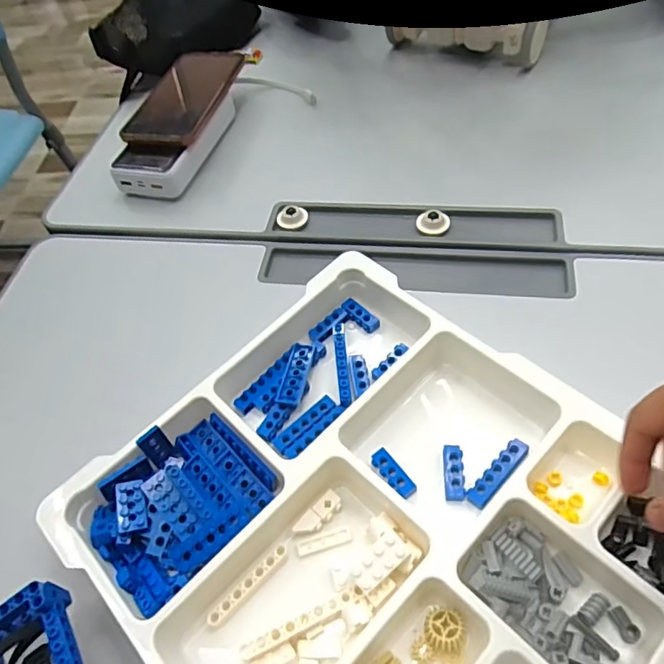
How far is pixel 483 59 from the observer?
0.593 metres

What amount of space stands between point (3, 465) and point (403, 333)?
38.0cm

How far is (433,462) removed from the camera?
0.338 m

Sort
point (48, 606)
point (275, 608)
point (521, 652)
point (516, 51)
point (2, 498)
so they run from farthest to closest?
point (516, 51), point (2, 498), point (275, 608), point (48, 606), point (521, 652)

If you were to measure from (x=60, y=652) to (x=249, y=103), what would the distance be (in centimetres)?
51.1

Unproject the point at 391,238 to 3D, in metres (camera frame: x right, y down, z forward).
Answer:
(0.051, -0.079, 0.464)

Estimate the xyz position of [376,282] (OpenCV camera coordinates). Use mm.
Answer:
(31, -35, 389)

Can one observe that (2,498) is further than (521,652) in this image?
Yes

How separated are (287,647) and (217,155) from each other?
0.428m

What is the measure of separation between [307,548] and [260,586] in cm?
3.3

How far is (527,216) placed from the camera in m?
0.449

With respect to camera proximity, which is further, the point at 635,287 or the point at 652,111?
the point at 652,111

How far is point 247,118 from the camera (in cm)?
56.7

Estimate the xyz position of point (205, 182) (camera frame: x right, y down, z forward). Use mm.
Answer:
(-120, -143, 521)

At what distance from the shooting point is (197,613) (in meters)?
0.303

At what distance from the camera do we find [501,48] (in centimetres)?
58.2

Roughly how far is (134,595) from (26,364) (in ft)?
0.914

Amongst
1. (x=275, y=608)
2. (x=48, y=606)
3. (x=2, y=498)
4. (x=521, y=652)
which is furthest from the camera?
(x=2, y=498)

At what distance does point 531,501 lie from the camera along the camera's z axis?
29.0cm

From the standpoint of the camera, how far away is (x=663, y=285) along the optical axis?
38.7 centimetres

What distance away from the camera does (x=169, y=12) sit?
0.661m

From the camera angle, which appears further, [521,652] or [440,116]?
[440,116]

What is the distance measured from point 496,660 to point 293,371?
0.662 feet
